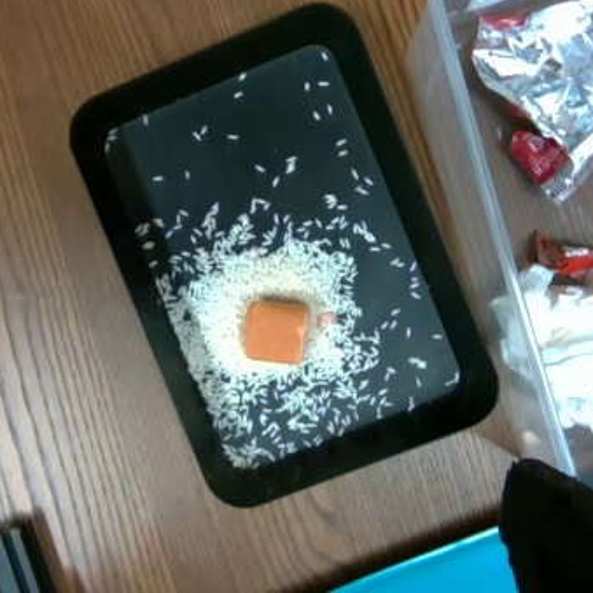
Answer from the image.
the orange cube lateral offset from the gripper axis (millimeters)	27 right
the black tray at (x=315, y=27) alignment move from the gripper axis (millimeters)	53 right / 58 up
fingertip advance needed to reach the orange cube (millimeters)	237
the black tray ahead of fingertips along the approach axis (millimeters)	331
